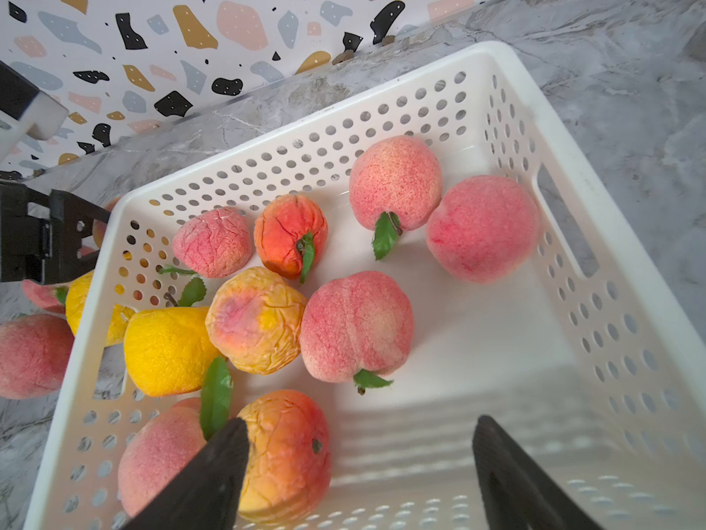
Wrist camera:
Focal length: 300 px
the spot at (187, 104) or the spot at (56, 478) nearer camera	The spot at (56, 478)
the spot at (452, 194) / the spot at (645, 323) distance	0.110 meters
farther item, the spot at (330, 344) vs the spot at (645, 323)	The spot at (330, 344)
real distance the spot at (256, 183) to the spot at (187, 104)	0.323 meters
